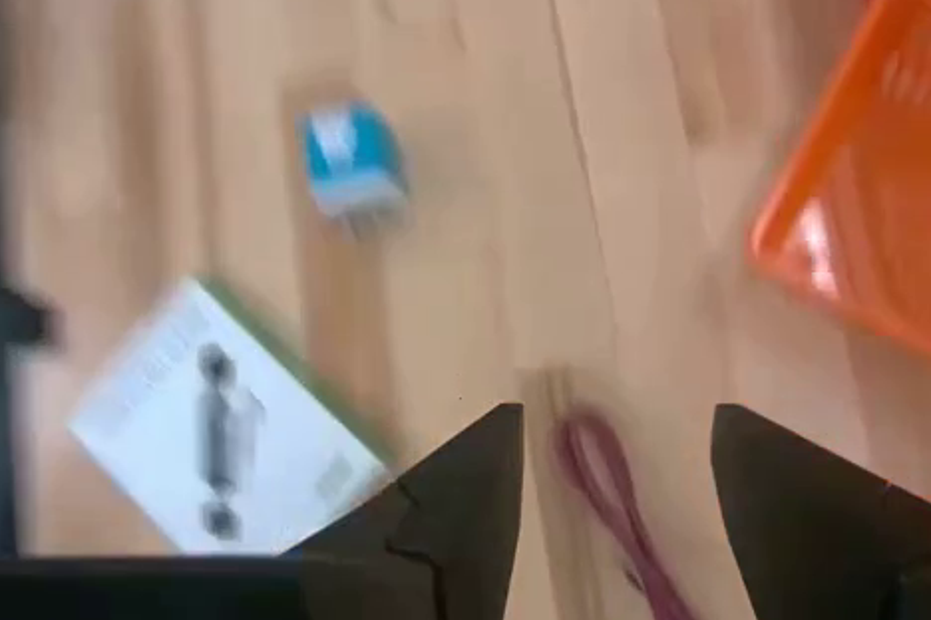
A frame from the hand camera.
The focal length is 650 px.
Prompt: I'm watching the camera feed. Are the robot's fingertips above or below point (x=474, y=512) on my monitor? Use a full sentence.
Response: In the photo, the robot's fingertips are above point (x=474, y=512).

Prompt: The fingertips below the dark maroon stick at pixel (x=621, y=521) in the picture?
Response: No.

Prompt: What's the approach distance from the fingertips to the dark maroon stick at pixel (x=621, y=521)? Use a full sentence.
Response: To be level with the dark maroon stick at pixel (x=621, y=521), the gripper must still advance 12.1cm.

